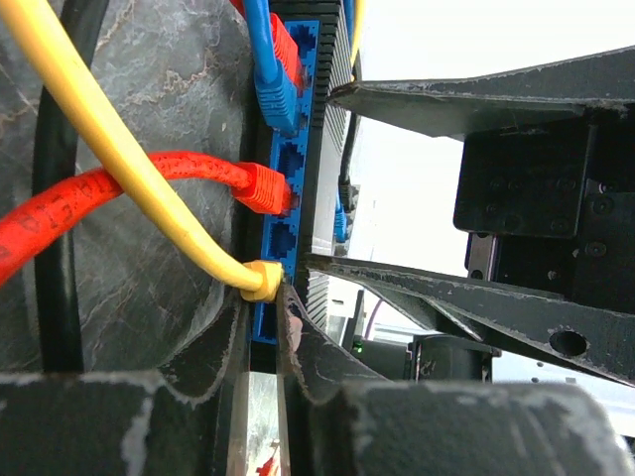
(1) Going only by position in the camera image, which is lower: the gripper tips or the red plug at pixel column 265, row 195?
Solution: the gripper tips
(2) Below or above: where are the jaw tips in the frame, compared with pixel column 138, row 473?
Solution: above
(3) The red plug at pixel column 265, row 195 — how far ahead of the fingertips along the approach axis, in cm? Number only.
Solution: 1.3
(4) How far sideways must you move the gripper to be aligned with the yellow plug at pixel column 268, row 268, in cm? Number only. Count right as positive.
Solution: 0.2
